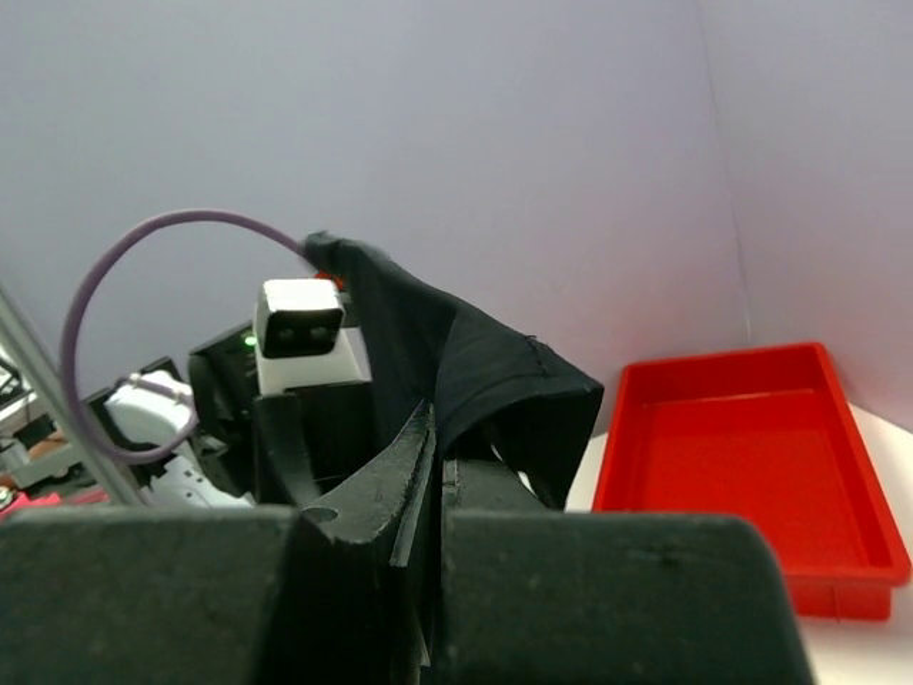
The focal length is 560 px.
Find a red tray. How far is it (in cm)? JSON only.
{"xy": [746, 434], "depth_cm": 80.3}
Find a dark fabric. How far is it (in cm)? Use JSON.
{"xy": [511, 398], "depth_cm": 11.5}
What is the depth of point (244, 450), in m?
0.401
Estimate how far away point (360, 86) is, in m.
0.738
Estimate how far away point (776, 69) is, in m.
0.703
